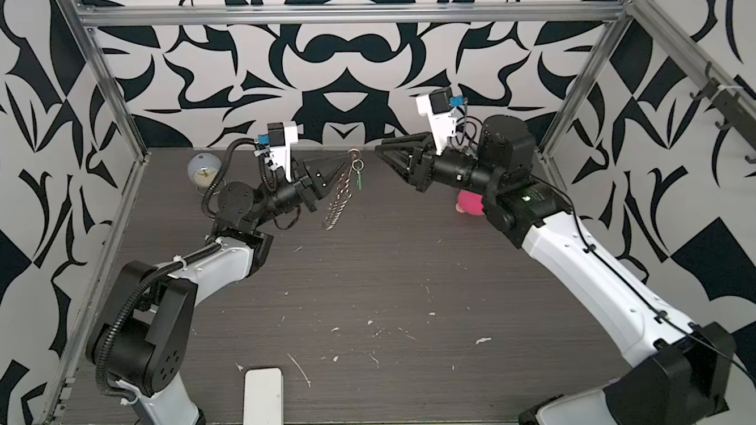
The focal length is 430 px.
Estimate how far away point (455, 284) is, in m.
0.980
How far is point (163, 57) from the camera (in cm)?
105.7
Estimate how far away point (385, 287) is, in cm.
97.1
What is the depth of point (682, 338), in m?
0.434
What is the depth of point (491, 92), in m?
1.149
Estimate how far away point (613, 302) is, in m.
0.462
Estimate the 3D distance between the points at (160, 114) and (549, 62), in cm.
103.7
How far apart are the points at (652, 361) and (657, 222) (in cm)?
60.5
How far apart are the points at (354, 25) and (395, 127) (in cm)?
34.5
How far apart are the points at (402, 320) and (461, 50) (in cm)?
66.2
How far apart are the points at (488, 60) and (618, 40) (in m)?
0.282
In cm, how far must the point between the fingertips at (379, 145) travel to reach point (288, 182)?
16.2
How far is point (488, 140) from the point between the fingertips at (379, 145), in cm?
18.7
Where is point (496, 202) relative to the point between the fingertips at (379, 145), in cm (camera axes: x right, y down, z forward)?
14.2, 9.1, -13.0
